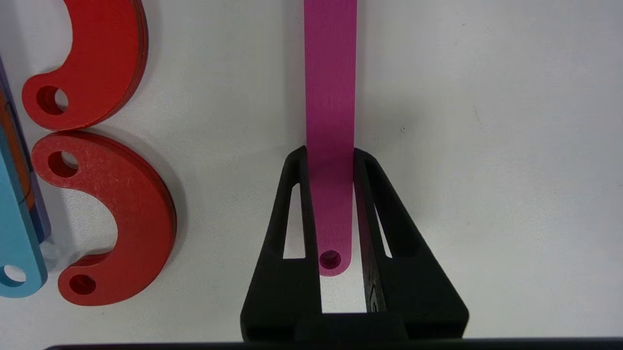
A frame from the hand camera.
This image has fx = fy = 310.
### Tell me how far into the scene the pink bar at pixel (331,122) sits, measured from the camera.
0.108 m

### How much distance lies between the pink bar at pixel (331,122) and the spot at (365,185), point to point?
0.025 m

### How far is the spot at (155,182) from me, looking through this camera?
0.118 m

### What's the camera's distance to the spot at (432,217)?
0.140 m

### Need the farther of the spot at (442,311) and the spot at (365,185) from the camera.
The spot at (365,185)

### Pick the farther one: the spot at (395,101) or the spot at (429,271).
The spot at (395,101)

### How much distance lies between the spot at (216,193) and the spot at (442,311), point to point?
0.092 m

